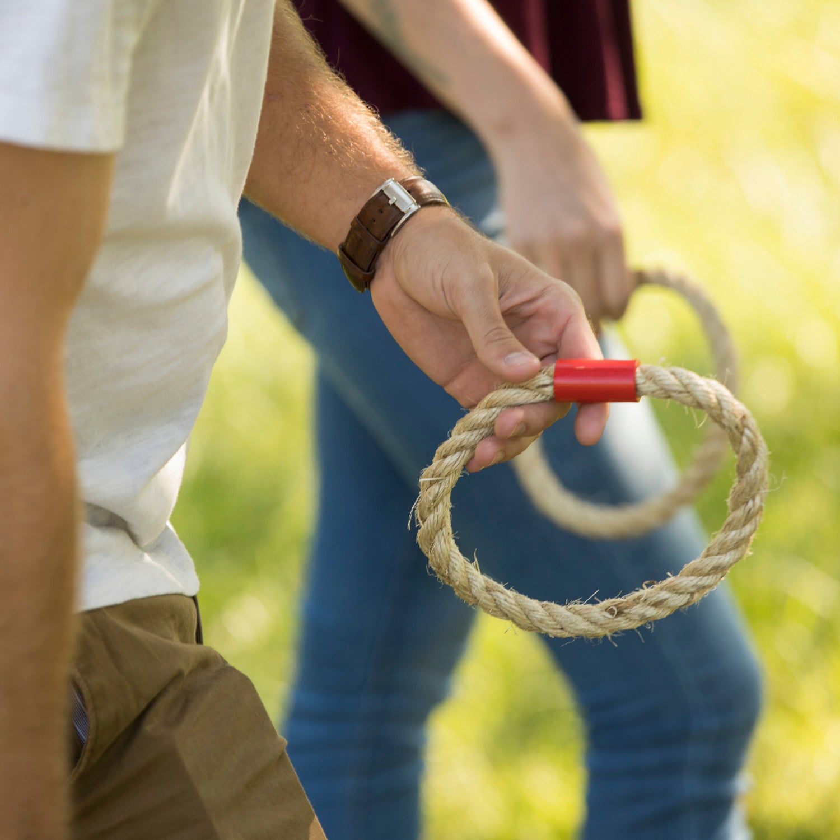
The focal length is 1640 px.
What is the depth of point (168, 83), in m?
0.718
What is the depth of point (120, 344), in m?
0.758
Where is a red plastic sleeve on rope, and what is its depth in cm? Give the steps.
Pixel: (596, 381)
Edge pixels: (554, 381), (635, 379)
Size in the image = √((635 − 554)² + (381 − 379)²) = 81 px
Physical size ≈ 4.0 cm
Depth = focal length × physical size ÷ size in the image = 1640 × 4.0 ÷ 81 = 81.0 cm
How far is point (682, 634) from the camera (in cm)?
107.2
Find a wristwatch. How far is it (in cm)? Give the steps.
Pixel: (382, 224)
Edge pixels: (344, 273), (420, 177)
Size in the image = √((420 − 344)² + (273 − 177)²) = 122 px
Physical size ≈ 6.6 cm
Depth = focal length × physical size ÷ size in the image = 1640 × 6.6 ÷ 122 = 88.7 cm
